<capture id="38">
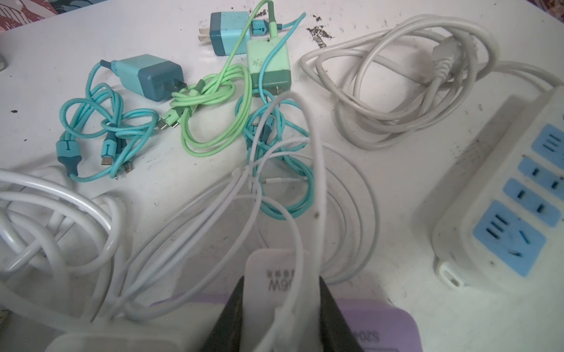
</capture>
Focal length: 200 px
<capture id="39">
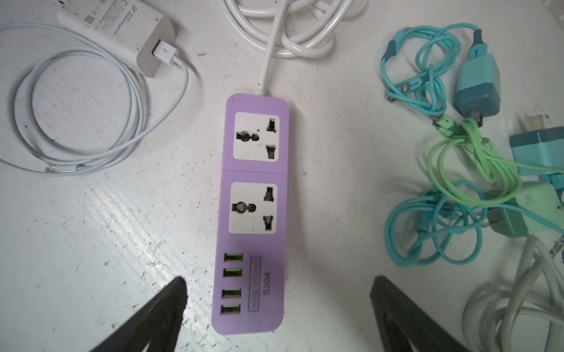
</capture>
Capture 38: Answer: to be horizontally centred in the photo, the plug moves right.
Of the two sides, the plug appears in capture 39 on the right.
